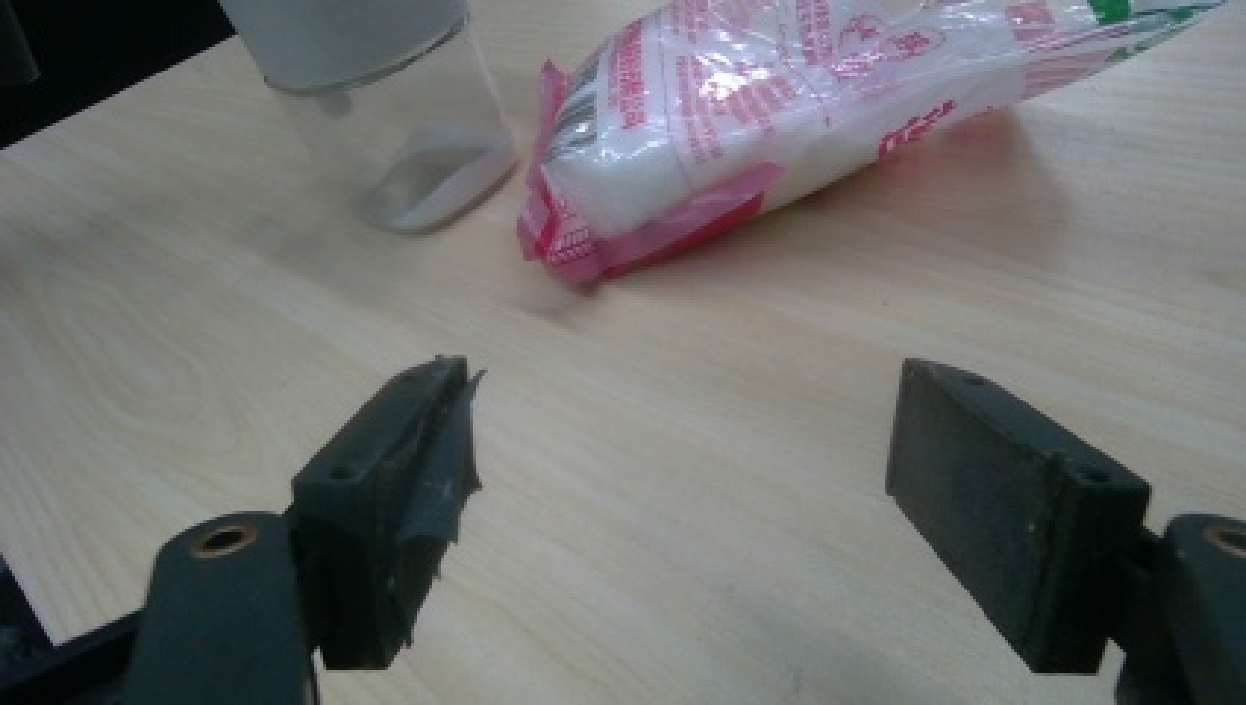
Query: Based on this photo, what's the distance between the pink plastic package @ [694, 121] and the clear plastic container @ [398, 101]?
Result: The distance is about 0.115 m.
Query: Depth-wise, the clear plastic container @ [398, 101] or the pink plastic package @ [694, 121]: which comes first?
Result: I'd say the pink plastic package.
